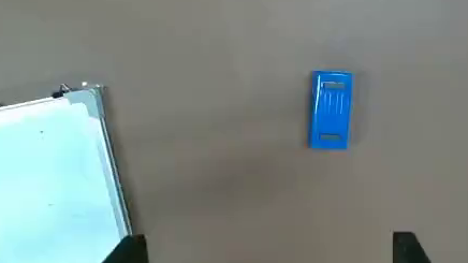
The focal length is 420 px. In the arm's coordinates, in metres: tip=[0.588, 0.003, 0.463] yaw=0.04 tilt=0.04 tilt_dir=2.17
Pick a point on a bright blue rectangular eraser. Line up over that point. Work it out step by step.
Bright blue rectangular eraser: pixel (332, 87)
Spot straight below the gripper: (299, 103)
Error right in the image ≈ 0.046 m
Error up in the image ≈ 0.025 m
Image right, in the arm's axes = (cos(yaw), sin(yaw)) = (cos(0.04), sin(0.04)) = (0.999, 0.040)
Image up, in the arm's axes = (-sin(yaw), cos(yaw)) = (-0.040, 0.999)
Move = error right × image right + error up × image up = 0.046 × (0.999, 0.040) + 0.025 × (-0.040, 0.999) = (0.045, 0.027) m
New position = tip + move = (0.588, 0.003) + (0.045, 0.027) = (0.633, 0.030) m
Length of the move = √(0.045² + 0.027²) = 0.052 m
Lined up to begin with (within 0.02 m)? 0.052 ≥ 0.02, so no
